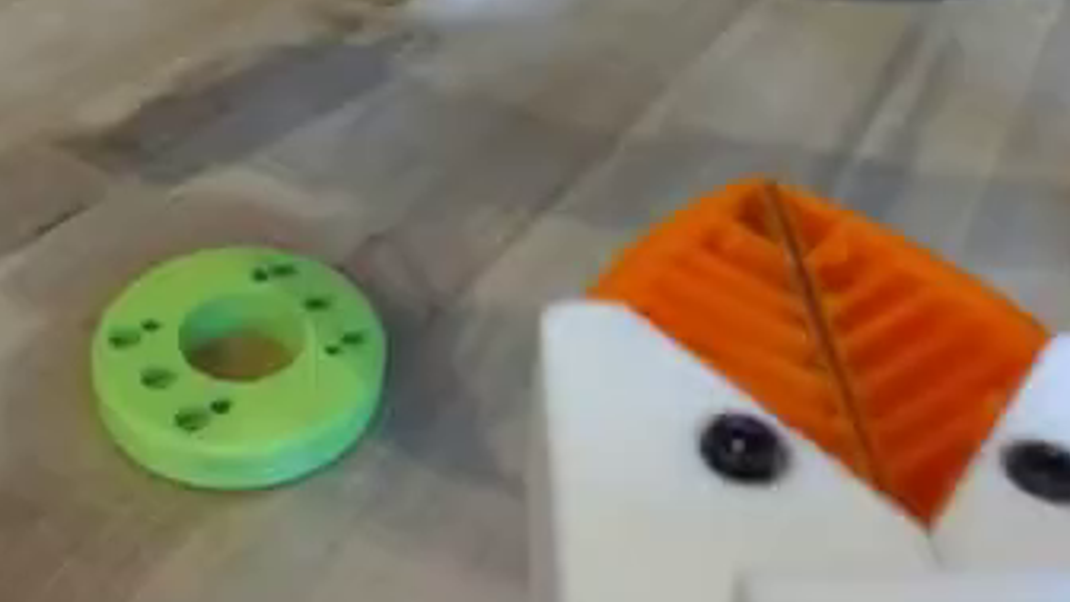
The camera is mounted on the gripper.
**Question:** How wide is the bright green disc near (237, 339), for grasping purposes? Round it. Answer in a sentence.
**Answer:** The breadth of the bright green disc near (237, 339) is about 3 inches.

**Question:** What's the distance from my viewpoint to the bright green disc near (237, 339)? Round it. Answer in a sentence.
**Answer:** The bright green disc near (237, 339) lies at roughly 15 inches from the camera.

